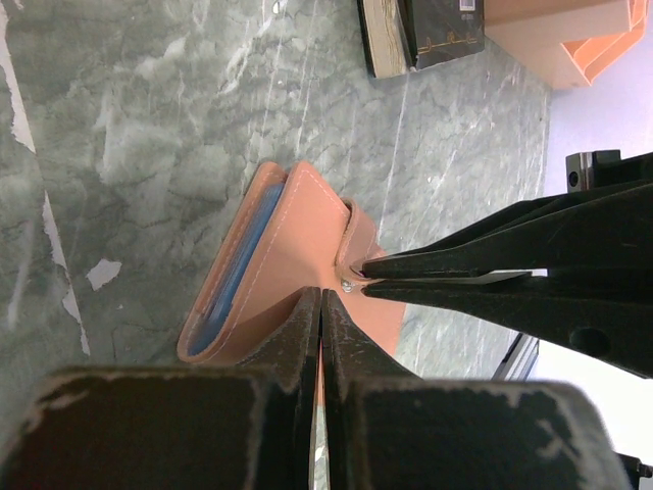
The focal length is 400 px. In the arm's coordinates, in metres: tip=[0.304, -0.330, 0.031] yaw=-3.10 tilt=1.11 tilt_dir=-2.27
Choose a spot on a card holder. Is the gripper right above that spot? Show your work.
Card holder: at (296, 237)
Spot straight below the gripper: (286, 289)
Offset right in the image ≈ -0.012 m (as if seen from straight overhead; perspective puts the point's pixel right of the landing spot)
Offset up in the image ≈ 0.024 m
Image right, in the arm's axes = (cos(yaw), sin(yaw)) = (cos(-3.10), sin(-3.10)) = (-0.999, -0.042)
Image up, in the arm's axes = (-sin(yaw), cos(yaw)) = (0.042, -0.999)
Move = offset right * image right + offset up * image up = -0.012 * (-0.999, -0.042) + 0.024 * (0.042, -0.999) = (0.013, -0.023) m
Goal = tip + move = (0.304, -0.330) + (0.013, -0.023) = (0.317, -0.353) m
Distance to move = sqrt(0.013^2 + (-0.023)^2) = 0.026 m
Lined up (within 0.02 m)? 0.026 >= 0.02, so no
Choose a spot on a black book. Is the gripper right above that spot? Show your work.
Black book: at (409, 35)
Spot straight below the gripper: (286, 289)
Offset right in the image ≈ 0.051 m
Offset up in the image ≈ 0.106 m
Image right, in the arm's axes = (cos(yaw), sin(yaw)) = (cos(-3.10), sin(-3.10)) = (-0.999, -0.042)
Image up, in the arm's axes = (-sin(yaw), cos(yaw)) = (0.042, -0.999)
Move = offset right * image right + offset up * image up = 0.051 * (-0.999, -0.042) + 0.106 * (0.042, -0.999) = (-0.046, -0.108) m
Goal = tip + move = (0.304, -0.330) + (-0.046, -0.108) = (0.258, -0.438) m
Distance to move = sqrt((-0.046)^2 + (-0.108)^2) = 0.117 m
Lined up (within 0.02 m)? 0.117 >= 0.02, so no
